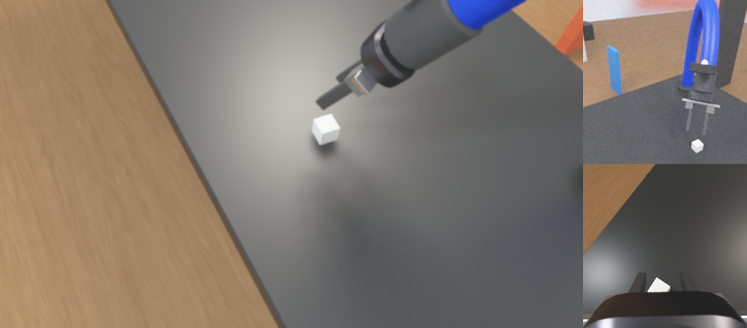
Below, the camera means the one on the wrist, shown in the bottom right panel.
Horizontal and vertical move so the jaws point at the cube in millimetres?
Answer: 5 mm left / 25 mm down.
How far is the cube beyond where the jaws currently end, along the gripper axis in millimetres?
Answer: 33 mm.
